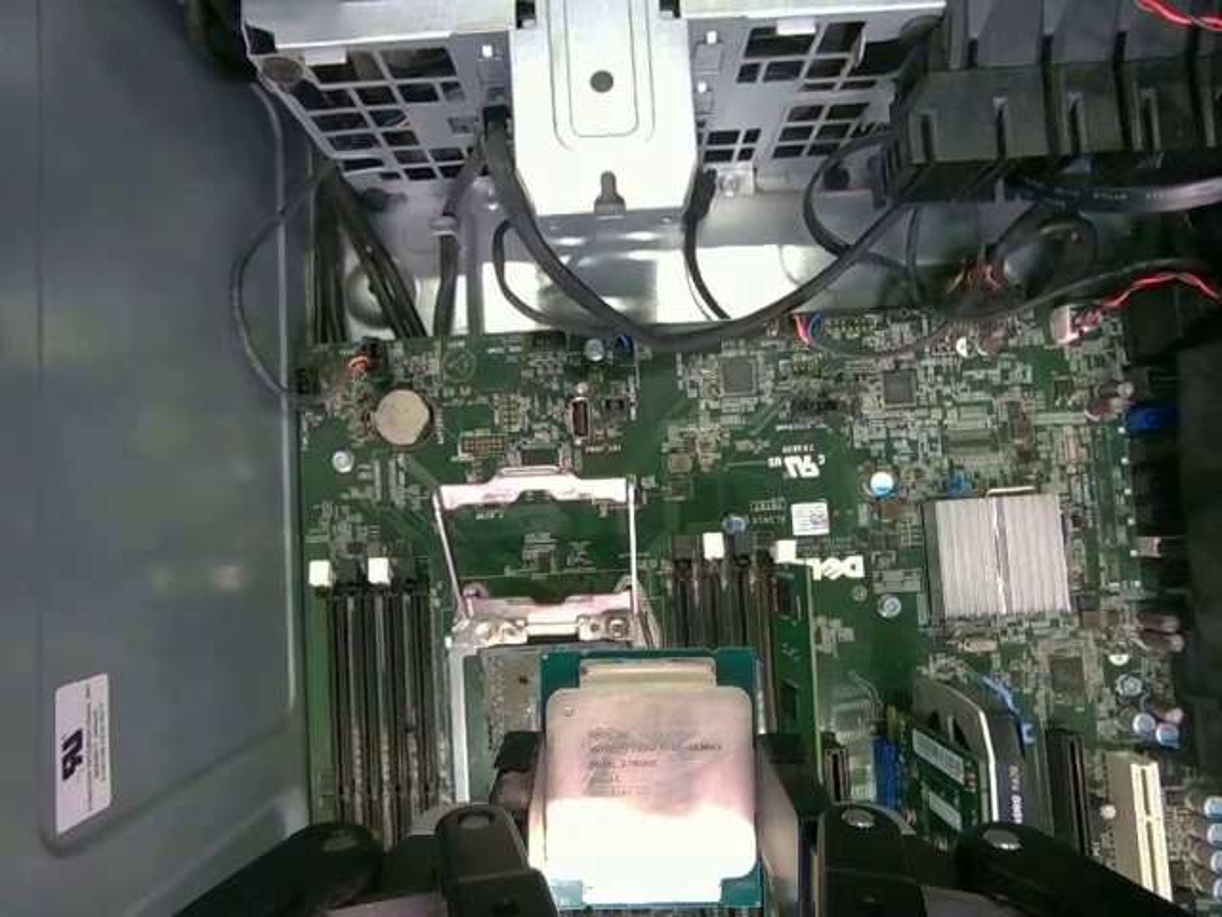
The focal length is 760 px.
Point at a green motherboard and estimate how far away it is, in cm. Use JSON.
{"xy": [762, 411], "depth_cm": 27.6}
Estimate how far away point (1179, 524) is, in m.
0.259
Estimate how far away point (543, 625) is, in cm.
26.6
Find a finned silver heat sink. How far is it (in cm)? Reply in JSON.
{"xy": [997, 556], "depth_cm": 26.0}
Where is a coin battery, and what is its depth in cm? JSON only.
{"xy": [400, 415], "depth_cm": 27.3}
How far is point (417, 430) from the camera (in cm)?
27.2
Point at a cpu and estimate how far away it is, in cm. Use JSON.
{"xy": [650, 782], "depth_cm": 15.3}
